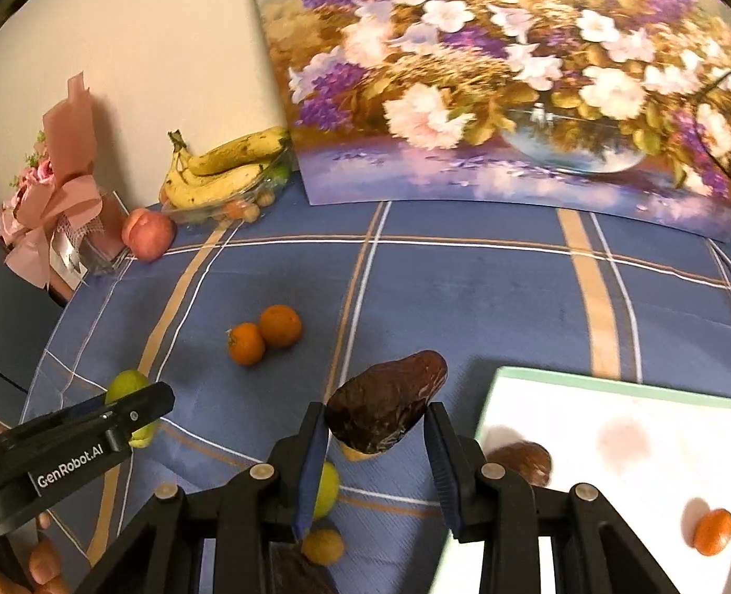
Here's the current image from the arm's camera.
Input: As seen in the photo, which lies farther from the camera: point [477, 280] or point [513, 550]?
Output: point [477, 280]
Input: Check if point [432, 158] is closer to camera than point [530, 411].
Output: no
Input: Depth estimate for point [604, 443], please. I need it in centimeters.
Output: approximately 15.7 cm
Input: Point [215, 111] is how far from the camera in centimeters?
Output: approximately 38.5 cm
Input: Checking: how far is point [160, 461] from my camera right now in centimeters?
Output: approximately 21.9 cm
